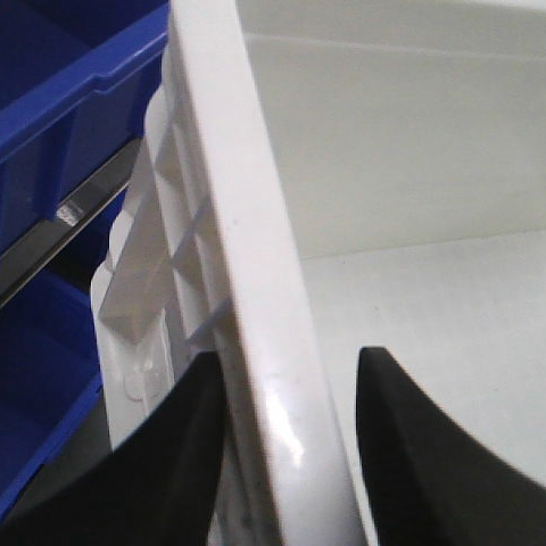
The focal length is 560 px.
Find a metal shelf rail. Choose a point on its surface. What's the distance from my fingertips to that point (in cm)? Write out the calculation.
Where the fingertips would meet: at (294, 389), depth: about 12.0 cm
Metal shelf rail: at (51, 241), depth: about 50.6 cm
Forward = object depth - fingertip depth = 50.6 - 12.0 = 38.6 cm
Right of the fingertips: about -21.6 cm
Down from the fingertips: about -3.7 cm
Total distance = sqrt(forward^2 + right^2 + down^2) = sqrt(38.6^2 + (-21.6)^2 + (-3.7)^2) = 44.4 cm
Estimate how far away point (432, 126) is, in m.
0.25
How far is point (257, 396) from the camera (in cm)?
9.6
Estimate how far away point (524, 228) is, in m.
0.43
